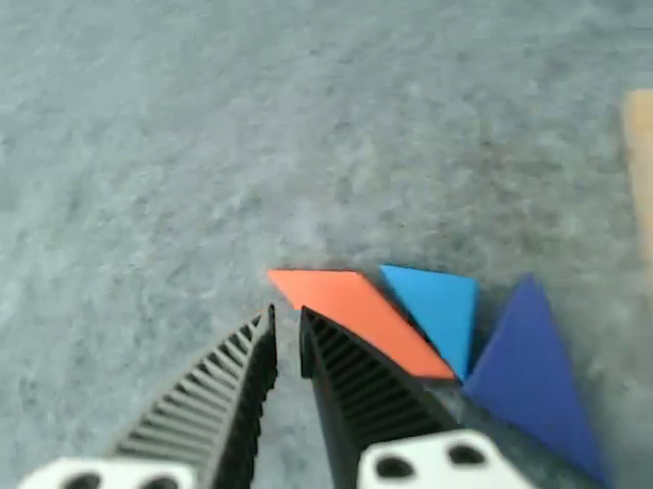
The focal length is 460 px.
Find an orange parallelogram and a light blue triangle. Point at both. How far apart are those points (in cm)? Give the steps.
Orange parallelogram: pixel (358, 316), depth: about 15.7 cm
Light blue triangle: pixel (438, 305), depth: about 15.3 cm
Gap across the image: about 2.7 cm
Depth gap = 15.7 - 15.3 = 0.4 cm
Straight-line distance = sqrt(gap across the image^2 + depth gap^2) = sqrt(2.7^2 + 0.4^2) = 2.7 cm
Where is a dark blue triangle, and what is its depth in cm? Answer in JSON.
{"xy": [531, 376], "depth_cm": 14.2}
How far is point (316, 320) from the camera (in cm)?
12.3
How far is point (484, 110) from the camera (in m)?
0.181
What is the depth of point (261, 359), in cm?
10.9
